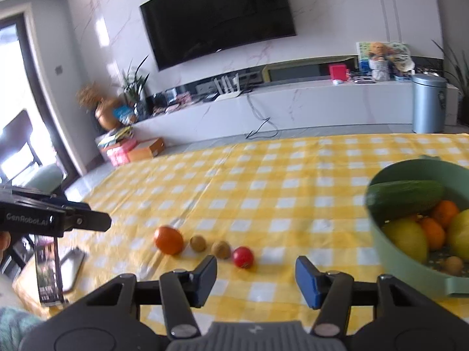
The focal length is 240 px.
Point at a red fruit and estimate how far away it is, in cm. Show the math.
Position in the image: (242, 256)
Opposite edges: (241, 246), (244, 268)
Span in pixels = √((244 − 241)² + (268 − 246)²) = 22 px
Real span ≈ 2.8 cm
Distance from the camera = focal length × real span ÷ span in pixels = 240 × 2.8 ÷ 22 = 30.5 cm
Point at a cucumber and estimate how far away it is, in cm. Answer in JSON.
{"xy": [398, 199], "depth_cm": 21.5}
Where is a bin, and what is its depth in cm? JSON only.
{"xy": [428, 87], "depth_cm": 108.9}
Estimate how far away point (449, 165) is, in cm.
25.5
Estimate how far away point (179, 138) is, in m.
2.031
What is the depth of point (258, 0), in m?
1.313
